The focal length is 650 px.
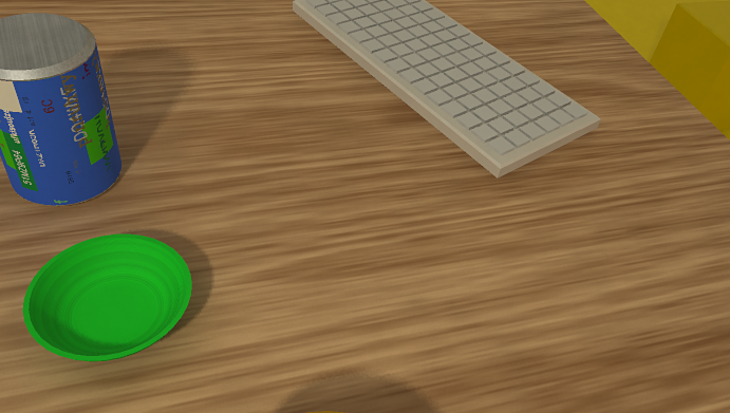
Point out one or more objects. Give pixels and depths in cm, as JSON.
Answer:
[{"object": "can", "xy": [45, 106], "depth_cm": 38.9}, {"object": "keyboard", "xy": [448, 74], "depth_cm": 58.9}, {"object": "bowl", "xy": [107, 297], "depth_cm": 39.6}]

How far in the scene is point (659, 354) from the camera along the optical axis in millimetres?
411

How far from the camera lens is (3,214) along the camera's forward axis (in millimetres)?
439

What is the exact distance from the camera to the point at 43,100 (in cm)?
38.7

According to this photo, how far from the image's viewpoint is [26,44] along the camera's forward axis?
392 millimetres

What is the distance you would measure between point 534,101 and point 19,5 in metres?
0.50

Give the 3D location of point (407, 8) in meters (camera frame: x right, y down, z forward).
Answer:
(0.044, -0.205, 0.670)

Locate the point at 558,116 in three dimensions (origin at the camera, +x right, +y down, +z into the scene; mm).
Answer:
(168, -78, 559)

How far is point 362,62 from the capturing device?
60.6 cm

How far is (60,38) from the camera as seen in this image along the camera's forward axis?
0.40m

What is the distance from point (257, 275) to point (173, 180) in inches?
4.35

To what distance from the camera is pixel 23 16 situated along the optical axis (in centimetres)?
41.4

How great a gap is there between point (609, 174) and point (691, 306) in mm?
136

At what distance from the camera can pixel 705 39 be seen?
5.424 feet
